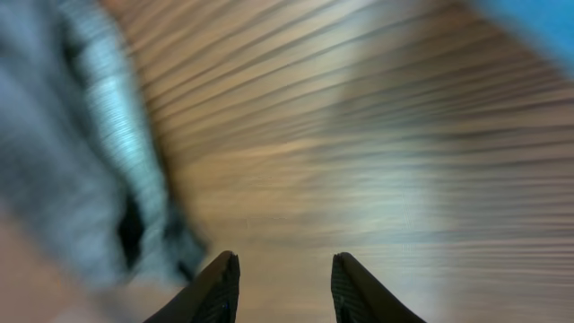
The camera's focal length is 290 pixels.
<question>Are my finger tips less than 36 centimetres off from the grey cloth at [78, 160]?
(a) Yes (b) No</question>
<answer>a</answer>
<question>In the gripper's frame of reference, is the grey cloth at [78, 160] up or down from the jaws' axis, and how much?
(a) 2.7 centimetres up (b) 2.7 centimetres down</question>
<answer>b</answer>
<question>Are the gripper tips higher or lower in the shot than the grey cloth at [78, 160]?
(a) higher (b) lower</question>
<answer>b</answer>
